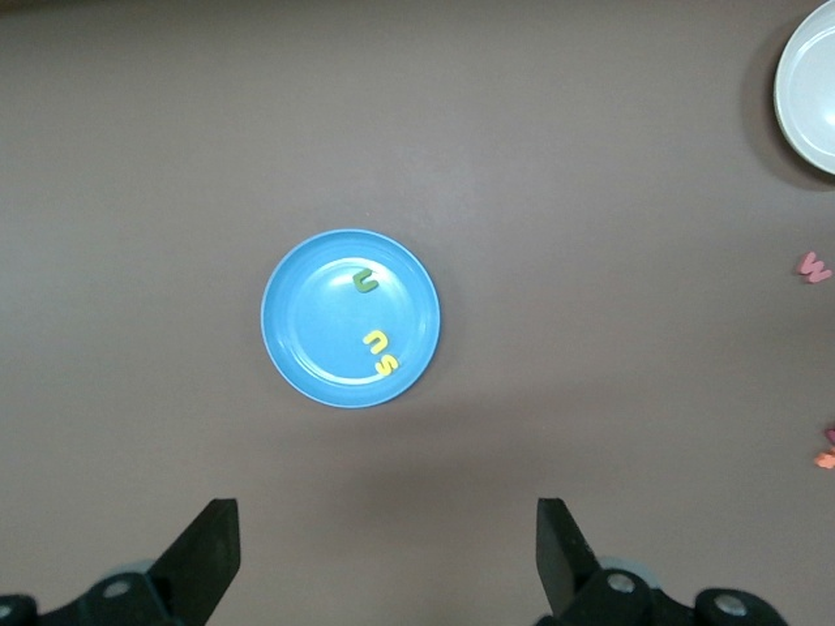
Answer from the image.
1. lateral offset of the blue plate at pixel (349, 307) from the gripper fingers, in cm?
7.3 centimeters to the left.
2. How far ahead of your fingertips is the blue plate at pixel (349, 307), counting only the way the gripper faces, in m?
Around 0.417 meters.
